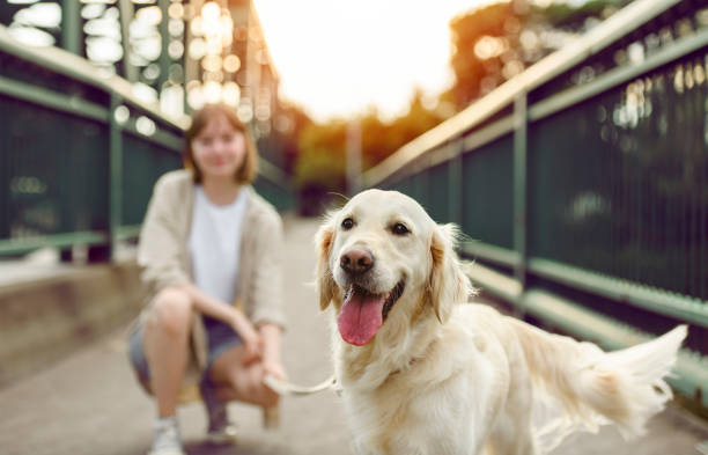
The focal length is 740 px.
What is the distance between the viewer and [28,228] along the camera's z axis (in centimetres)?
509

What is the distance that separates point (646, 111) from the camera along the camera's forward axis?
153 inches

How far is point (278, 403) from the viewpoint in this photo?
3574 millimetres

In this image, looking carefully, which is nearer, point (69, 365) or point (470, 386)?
point (470, 386)

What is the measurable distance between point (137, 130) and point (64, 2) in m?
1.59

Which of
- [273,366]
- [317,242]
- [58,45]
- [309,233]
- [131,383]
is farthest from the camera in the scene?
[309,233]

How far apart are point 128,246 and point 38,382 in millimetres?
4220

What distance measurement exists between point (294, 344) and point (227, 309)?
2677 mm

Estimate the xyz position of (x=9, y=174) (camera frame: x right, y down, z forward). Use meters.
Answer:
(-2.28, -0.35, 4.91)

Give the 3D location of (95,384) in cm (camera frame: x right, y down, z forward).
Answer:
(-162, 99, 465)

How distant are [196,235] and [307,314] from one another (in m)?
4.16

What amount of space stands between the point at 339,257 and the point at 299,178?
194ft

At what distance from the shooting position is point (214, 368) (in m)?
3.61

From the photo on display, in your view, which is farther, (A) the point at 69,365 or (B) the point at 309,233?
(B) the point at 309,233

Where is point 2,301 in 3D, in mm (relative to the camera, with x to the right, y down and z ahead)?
(-2110, 445, 4461)

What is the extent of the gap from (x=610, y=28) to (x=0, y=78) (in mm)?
3652

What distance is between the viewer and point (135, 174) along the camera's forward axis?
25.3 feet

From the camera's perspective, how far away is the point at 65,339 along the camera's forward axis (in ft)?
17.3

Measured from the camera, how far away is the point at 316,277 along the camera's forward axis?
2787 mm

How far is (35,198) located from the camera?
5.29 meters

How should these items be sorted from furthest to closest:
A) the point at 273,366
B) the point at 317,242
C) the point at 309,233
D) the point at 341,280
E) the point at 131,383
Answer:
the point at 309,233 > the point at 131,383 > the point at 273,366 > the point at 317,242 > the point at 341,280

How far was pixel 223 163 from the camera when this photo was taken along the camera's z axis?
3.82 m

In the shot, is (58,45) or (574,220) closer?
(574,220)
